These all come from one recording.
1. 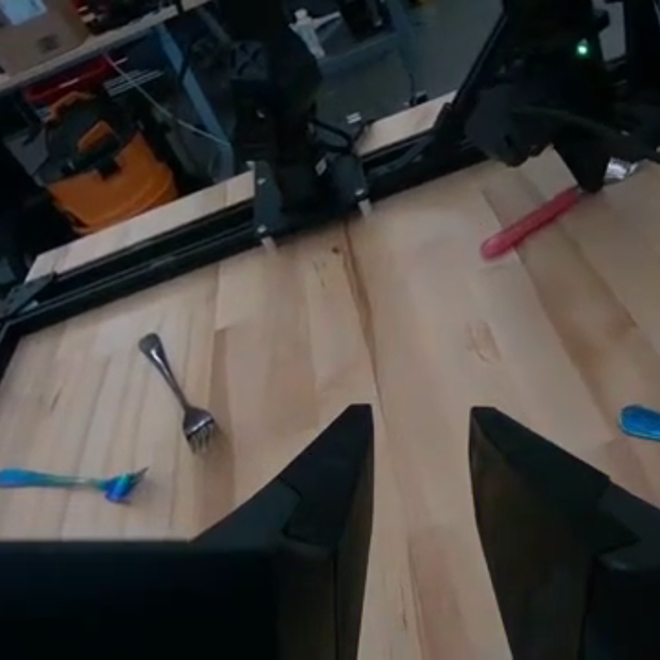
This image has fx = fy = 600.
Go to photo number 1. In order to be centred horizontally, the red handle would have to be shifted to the left.
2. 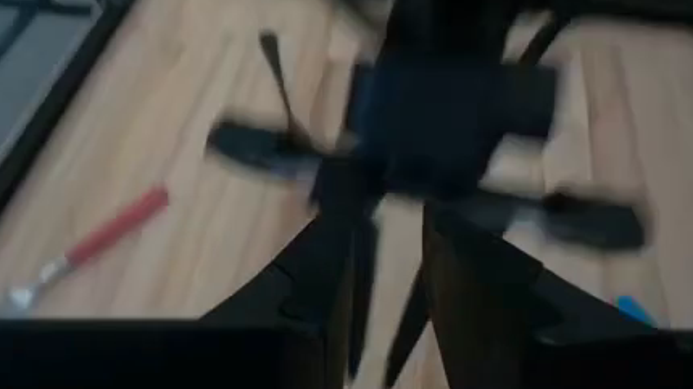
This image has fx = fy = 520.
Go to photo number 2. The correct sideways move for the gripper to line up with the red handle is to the left.
